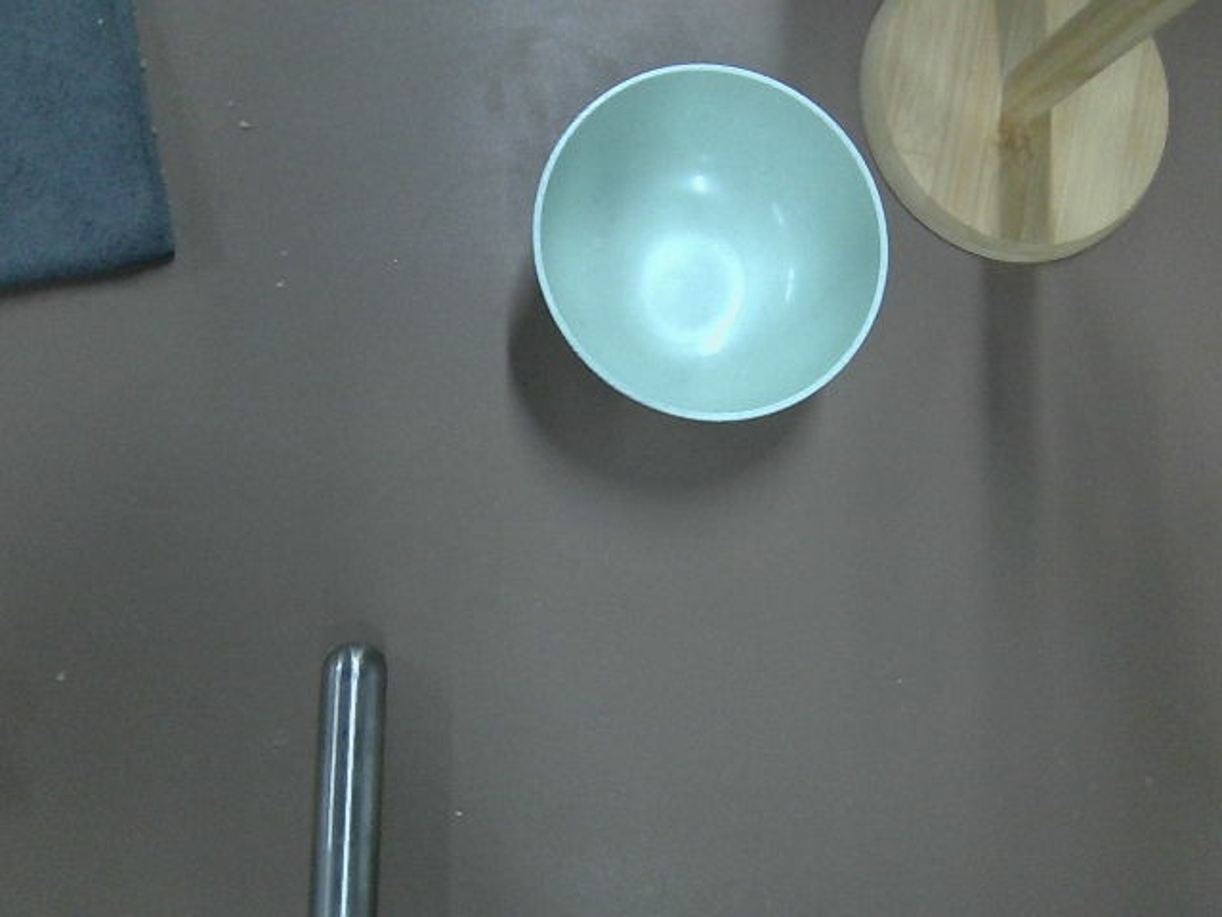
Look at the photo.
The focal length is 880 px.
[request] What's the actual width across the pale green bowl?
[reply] 132 millimeters.
